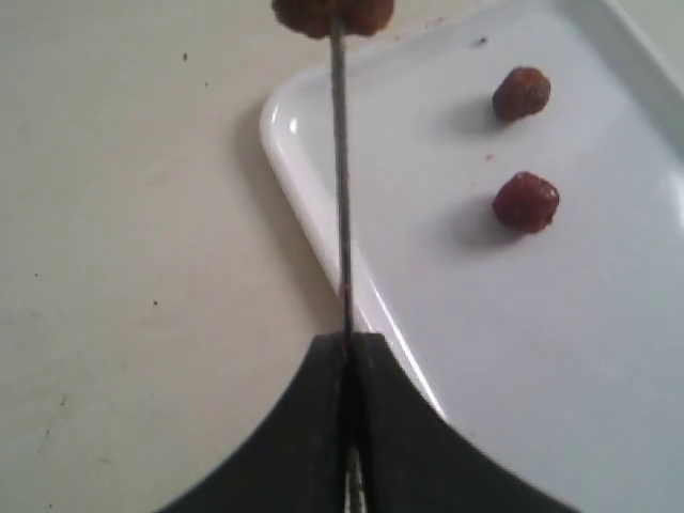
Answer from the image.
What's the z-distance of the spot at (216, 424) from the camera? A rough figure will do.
about 22 cm

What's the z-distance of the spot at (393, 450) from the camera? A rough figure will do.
about 7 cm

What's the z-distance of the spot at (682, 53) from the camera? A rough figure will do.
about 27 cm

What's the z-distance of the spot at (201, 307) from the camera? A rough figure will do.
about 23 cm

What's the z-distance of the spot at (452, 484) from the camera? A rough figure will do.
about 6 cm

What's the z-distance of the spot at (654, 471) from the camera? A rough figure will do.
about 21 cm

